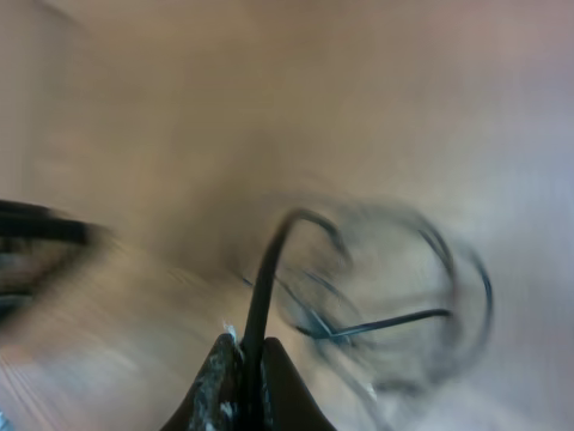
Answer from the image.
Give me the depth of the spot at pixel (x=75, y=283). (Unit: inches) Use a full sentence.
The camera's distance to the spot at pixel (x=75, y=283) comes out to 25.6 inches.
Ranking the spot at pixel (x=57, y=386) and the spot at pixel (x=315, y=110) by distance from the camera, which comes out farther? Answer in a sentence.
Of the spot at pixel (x=57, y=386) and the spot at pixel (x=315, y=110), the camera is farther from the spot at pixel (x=57, y=386).
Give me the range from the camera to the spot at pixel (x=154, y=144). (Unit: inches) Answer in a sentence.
From the look of it, the spot at pixel (x=154, y=144) is 22.8 inches from the camera.
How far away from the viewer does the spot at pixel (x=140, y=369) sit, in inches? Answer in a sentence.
The spot at pixel (x=140, y=369) is at a depth of 21.5 inches.
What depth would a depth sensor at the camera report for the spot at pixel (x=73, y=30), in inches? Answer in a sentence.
Relative to the camera, the spot at pixel (x=73, y=30) sits at a depth of 29.2 inches.
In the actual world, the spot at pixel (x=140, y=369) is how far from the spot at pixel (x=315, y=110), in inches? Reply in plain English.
Straight-line distance, the spot at pixel (x=140, y=369) to the spot at pixel (x=315, y=110): 17.0 inches.
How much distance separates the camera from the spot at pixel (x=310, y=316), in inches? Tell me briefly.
The depth of the spot at pixel (x=310, y=316) is 16.7 inches.
